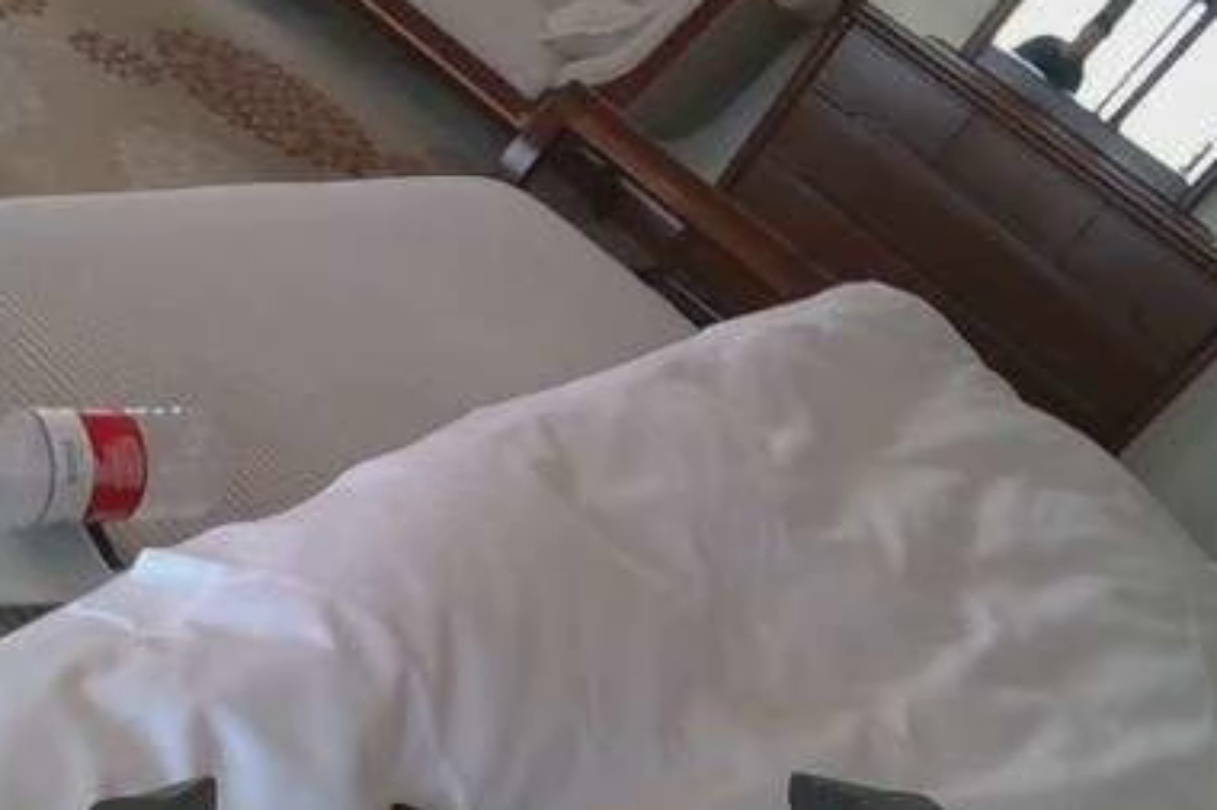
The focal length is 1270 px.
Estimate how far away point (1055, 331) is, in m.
2.882
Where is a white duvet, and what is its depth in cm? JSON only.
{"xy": [677, 577], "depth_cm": 63.1}
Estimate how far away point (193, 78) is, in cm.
268.0
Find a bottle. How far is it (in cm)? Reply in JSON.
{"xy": [36, 465], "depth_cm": 64.4}
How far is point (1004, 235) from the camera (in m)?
2.887
